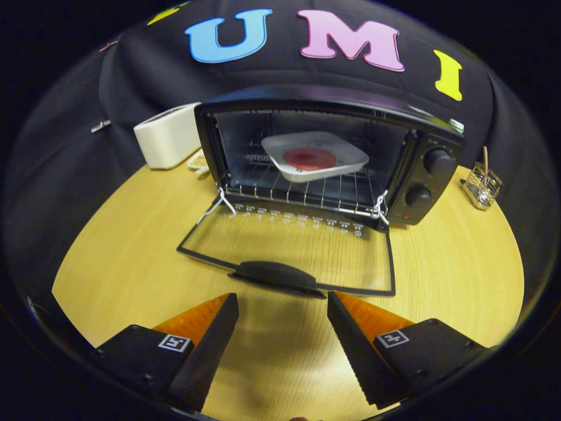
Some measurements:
- sensor-to-spot at (313,328) distance (centimetres): 16.1
- sensor-to-spot at (305,321) distance (centimetres): 16.8
- sensor-to-door handle seen at (275,273) distance (centimetres): 20.2
- sensor-to-spot at (305,304) distance (centimetres): 18.4
- sensor-to-spot at (398,215) distance (centimetres): 23.9
- sensor-to-spot at (423,121) distance (centimetres): 13.8
